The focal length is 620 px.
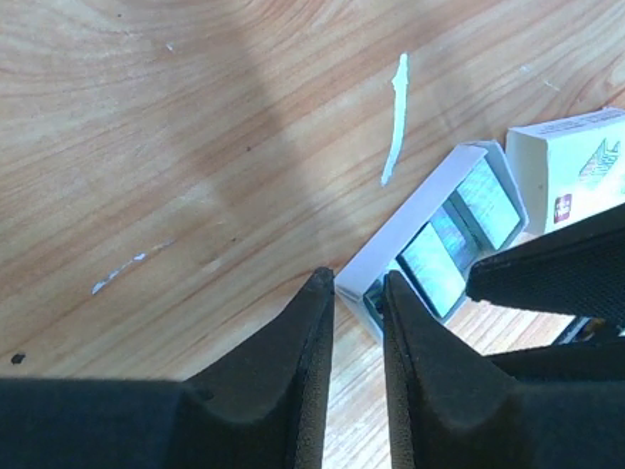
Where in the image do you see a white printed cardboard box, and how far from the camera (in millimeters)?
(581, 160), 179 millimeters

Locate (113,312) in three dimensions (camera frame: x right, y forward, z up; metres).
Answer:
(-0.040, 0.129, -0.016)

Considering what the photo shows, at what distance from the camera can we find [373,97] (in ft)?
0.50

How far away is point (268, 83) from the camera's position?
0.14 m

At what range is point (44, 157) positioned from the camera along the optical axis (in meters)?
0.12

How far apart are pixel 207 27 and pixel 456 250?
0.279 ft

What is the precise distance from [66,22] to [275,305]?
3.00 inches

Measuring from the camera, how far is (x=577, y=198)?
0.597 ft

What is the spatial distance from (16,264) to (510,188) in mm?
123

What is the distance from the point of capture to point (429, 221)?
0.16 meters

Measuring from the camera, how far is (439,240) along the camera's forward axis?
6.25 inches

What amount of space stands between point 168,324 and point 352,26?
0.264 ft

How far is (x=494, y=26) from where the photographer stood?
0.17 m

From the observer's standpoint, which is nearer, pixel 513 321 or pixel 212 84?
pixel 212 84

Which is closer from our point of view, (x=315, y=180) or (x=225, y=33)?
(x=225, y=33)

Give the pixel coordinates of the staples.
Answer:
[452, 234]

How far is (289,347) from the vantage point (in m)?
0.10

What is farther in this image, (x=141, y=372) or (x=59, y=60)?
(x=141, y=372)

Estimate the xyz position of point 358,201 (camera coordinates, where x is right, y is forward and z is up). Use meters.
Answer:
(0.012, 0.157, 0.009)
